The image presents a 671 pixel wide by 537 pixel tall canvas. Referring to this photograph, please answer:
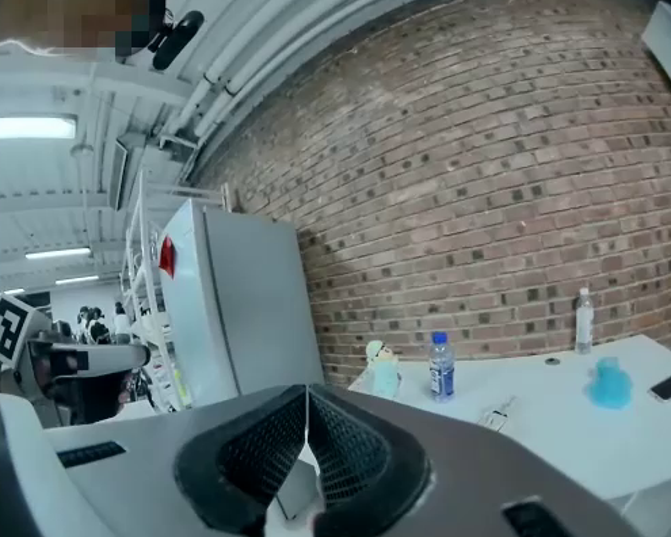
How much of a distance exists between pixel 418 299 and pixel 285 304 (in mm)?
561

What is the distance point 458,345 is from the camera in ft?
2.412

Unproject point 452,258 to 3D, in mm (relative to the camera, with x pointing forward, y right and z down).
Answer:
(745, 443, -43)

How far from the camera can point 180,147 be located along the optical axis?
1439 mm

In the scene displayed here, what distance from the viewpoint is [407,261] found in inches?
32.83

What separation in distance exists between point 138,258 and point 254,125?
1293mm

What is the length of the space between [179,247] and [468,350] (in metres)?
1.168

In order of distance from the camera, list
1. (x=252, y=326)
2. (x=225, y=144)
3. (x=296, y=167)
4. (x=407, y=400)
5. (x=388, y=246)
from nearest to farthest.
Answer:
1. (x=407, y=400)
2. (x=252, y=326)
3. (x=388, y=246)
4. (x=296, y=167)
5. (x=225, y=144)

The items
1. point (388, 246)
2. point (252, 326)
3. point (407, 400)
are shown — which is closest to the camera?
point (407, 400)

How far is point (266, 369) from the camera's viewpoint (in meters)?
0.707

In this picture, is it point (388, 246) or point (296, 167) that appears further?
point (296, 167)

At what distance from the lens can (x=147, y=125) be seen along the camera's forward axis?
4.028 feet

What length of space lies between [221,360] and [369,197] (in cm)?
86.9

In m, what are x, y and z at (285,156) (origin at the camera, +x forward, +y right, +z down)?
(1.128, -0.281, -0.671)

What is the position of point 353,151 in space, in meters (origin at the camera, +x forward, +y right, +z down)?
(0.918, 0.093, -0.553)

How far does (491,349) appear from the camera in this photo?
0.671 metres

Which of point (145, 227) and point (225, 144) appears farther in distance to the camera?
point (225, 144)

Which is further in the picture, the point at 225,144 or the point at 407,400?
the point at 225,144

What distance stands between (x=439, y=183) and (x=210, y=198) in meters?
1.358

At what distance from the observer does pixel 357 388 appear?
0.688 m

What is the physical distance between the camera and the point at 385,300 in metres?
0.888

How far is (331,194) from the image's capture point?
39.08 inches

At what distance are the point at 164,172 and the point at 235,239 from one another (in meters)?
1.747
